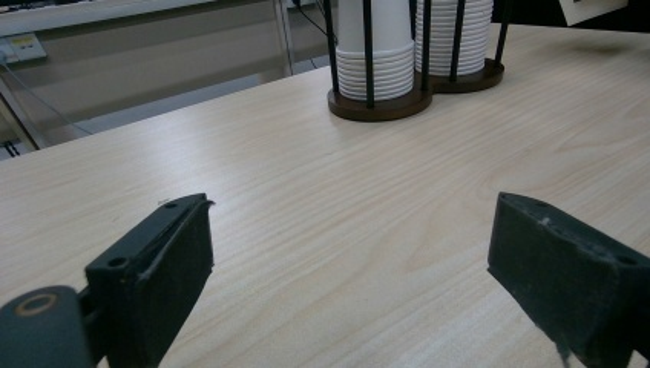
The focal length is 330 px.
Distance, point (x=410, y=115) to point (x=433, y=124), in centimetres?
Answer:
It comes to 2.7 cm.
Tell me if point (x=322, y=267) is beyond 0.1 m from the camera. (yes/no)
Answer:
yes
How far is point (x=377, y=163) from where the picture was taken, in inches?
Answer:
Depth: 9.7 in.
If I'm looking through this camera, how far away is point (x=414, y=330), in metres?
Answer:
About 0.138 m.
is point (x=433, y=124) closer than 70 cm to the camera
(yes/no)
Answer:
yes
